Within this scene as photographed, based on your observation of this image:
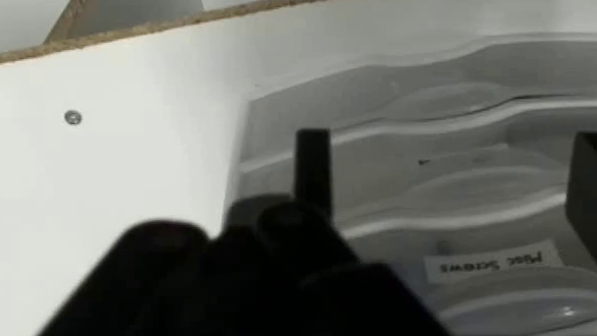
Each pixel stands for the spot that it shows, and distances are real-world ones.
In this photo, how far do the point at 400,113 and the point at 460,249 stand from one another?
0.074m

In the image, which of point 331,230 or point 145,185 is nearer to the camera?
point 331,230

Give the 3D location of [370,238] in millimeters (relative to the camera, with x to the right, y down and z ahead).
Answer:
(21, 21, 222)

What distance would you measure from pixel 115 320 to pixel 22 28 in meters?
0.595

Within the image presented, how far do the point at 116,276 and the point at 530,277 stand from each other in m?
0.131

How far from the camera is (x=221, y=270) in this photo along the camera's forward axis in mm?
119

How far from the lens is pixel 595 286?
0.199 metres

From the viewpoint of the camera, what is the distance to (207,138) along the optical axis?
13.82 inches

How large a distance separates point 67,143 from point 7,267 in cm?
8.9

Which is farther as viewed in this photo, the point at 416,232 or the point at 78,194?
the point at 78,194

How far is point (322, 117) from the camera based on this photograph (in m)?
0.295

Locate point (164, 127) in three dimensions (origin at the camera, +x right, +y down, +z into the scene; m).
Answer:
(-0.062, -0.019, 0.348)

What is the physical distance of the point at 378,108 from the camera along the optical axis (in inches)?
11.35

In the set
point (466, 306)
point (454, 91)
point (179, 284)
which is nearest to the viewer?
point (179, 284)

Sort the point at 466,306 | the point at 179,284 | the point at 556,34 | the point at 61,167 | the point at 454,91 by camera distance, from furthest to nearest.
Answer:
the point at 61,167 → the point at 556,34 → the point at 454,91 → the point at 466,306 → the point at 179,284

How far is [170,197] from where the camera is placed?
0.371m

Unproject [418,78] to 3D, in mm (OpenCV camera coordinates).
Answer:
(49, -36, 299)

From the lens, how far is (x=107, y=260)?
0.371 feet

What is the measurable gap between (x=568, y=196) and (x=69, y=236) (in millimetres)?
281

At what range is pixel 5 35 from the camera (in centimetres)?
64.3

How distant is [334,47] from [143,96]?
0.089m

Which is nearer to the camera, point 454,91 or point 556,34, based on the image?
point 454,91

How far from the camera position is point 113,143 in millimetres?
352
